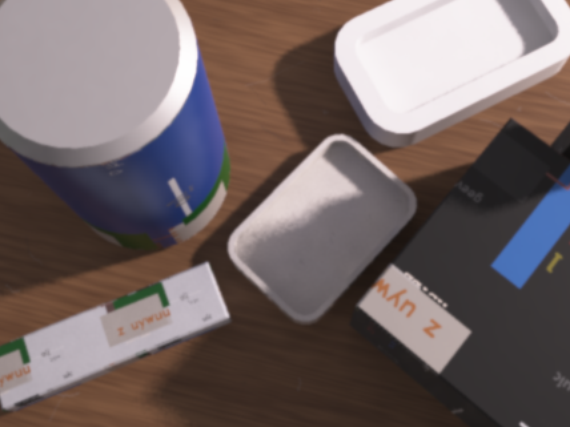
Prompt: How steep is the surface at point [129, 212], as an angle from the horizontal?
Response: 90°

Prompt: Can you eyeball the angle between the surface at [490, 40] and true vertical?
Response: 90°

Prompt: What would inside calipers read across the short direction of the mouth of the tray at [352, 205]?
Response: 0.04 m

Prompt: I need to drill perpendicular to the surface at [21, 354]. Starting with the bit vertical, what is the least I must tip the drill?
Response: 0°

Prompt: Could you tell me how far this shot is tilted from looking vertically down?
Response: 14°

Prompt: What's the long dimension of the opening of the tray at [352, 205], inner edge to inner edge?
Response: 0.07 m

